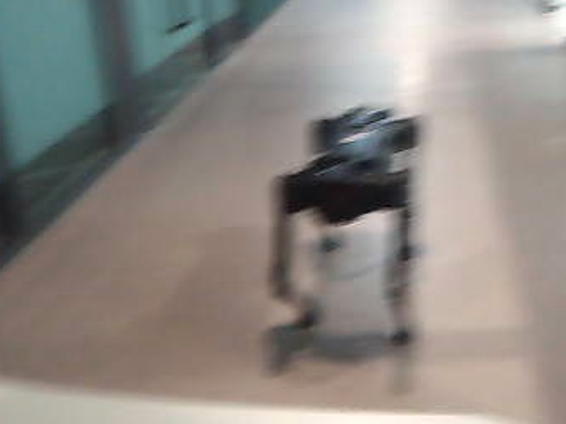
- farther target (the surface at (283, 204), the surface at (374, 281)): surface at (374, 281)
- the surface at (418, 317) z-depth (metres): 2.07
- range the surface at (283, 204) to the surface at (418, 317) (metres): 0.52
- distance from the surface at (374, 281) to the surface at (162, 345) (metres): 0.67
- estimated depth of the surface at (162, 345) (metres): 1.96
- depth at the surface at (149, 310) (metres): 2.14
- true distance the surface at (149, 310) to the surface at (305, 254) (metres): 0.57
